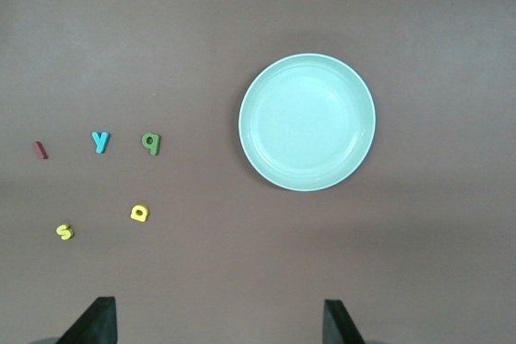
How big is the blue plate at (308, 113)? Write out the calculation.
Physical size ≈ 19.8 cm
Opposite edges: (238, 122), (375, 122)
Apparent size = 375 − 238 = 137 px
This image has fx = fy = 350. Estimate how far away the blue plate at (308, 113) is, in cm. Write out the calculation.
Distance from the camera = focal length × physical size / apparent size = 350 × 19.8 / 137 = 50.6 cm
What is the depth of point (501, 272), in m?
0.580
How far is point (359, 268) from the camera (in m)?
0.584
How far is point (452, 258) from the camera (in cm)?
57.7
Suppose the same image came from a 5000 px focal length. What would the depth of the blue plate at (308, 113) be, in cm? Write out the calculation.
Distance from the camera = focal length × physical size / apparent size = 5000 × 19.8 / 137 = 722.6 cm
